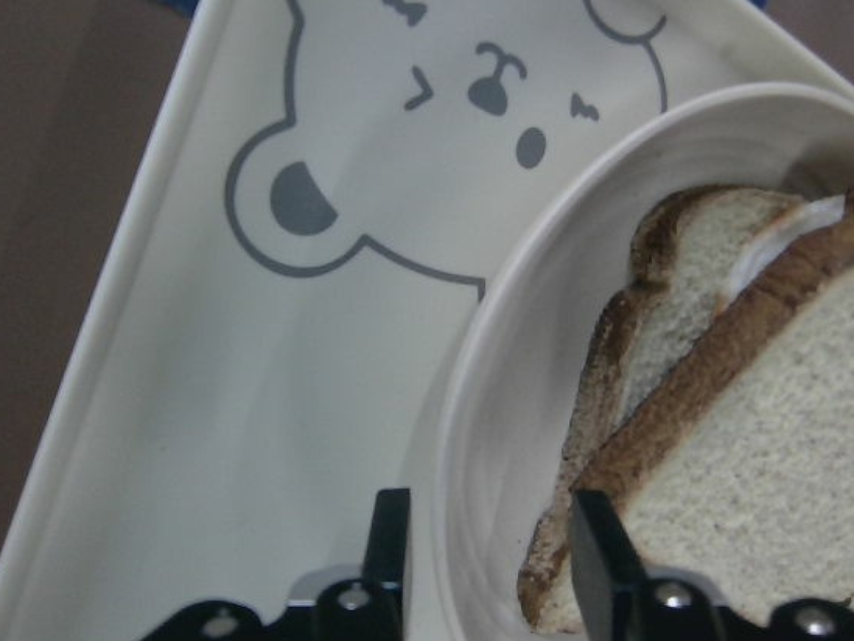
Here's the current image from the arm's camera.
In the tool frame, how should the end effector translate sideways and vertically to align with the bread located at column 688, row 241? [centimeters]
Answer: 4.8 cm to the right, 6.4 cm up
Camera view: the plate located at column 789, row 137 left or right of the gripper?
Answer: Right
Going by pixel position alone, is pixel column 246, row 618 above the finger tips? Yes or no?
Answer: No
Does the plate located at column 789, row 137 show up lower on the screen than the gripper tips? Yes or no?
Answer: No
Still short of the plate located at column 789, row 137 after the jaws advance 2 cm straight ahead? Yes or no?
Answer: Yes
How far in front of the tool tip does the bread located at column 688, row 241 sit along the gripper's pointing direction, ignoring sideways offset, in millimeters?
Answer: ~18 mm
